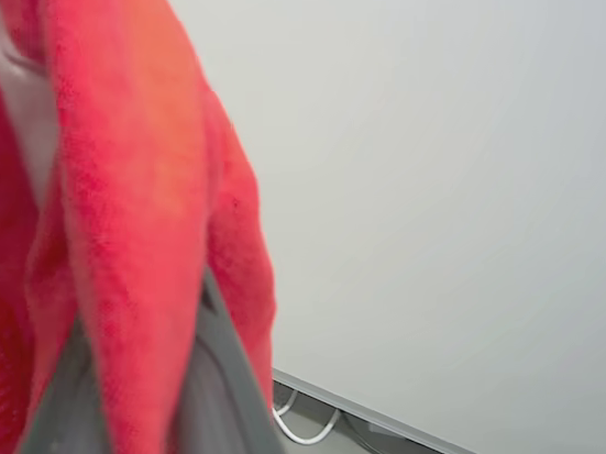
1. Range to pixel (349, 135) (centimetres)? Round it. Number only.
63
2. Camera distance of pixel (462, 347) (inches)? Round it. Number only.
27
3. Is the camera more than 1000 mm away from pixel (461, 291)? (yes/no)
No.
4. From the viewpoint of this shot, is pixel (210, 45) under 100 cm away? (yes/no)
Yes.
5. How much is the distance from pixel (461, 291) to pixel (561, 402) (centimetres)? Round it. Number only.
17
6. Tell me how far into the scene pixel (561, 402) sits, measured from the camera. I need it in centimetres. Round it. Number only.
69
